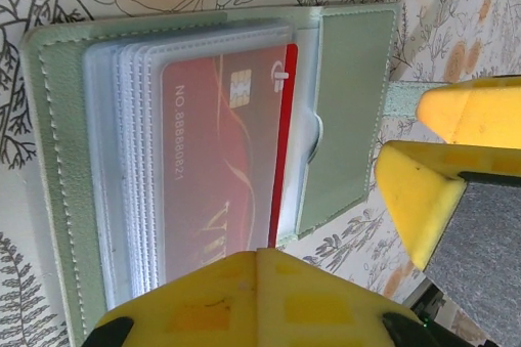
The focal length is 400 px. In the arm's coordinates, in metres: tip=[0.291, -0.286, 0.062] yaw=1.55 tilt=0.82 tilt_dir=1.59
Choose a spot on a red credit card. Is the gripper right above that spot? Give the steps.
Red credit card: pixel (227, 144)
Going straight down, the gripper lands at: (176, 215)
Gap right in the picture ~ 0.021 m
Gap up in the picture ~ 0.014 m
Picture right, in the arm's axes = (cos(yaw), sin(yaw)) = (cos(1.55), sin(1.55)) = (0.021, 1.000)
Picture up, in the arm's axes = (-sin(yaw), cos(yaw)) = (-1.000, 0.021)
Move = gap right * picture right + gap up * picture up = 0.021 * (0.021, 1.000) + 0.014 * (-1.000, 0.021) = (-0.014, 0.021) m
Goal = tip + move = (0.291, -0.286) + (-0.014, 0.021) = (0.277, -0.265) m
Distance to move = sqrt((-0.014)**2 + 0.021**2) = 0.025 m
Lined up (within 0.02 m)? 0.025 >= 0.02, so no
